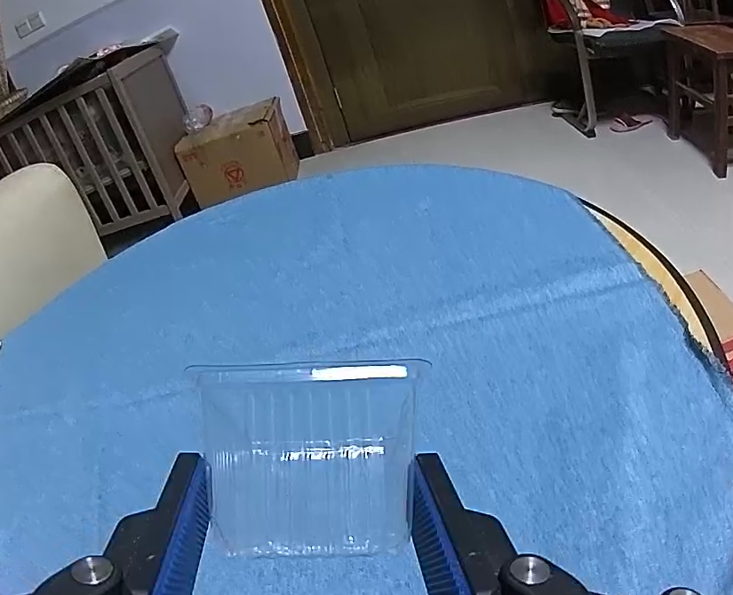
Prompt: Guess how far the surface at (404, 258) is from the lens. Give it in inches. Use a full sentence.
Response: The depth of the surface at (404, 258) is 22.7 in.

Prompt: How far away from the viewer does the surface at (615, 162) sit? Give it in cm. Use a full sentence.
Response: Seen from the camera, the surface at (615, 162) lies at a depth of 193.9 cm.

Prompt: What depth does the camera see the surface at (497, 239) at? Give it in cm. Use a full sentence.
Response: Looking through the camera, the surface at (497, 239) is about 56.4 cm away.

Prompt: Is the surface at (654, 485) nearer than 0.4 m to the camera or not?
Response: Yes

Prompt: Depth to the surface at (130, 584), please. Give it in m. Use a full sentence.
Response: The surface at (130, 584) lies at roughly 0.069 m from the camera.

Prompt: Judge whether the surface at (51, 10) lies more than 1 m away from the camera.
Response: Yes

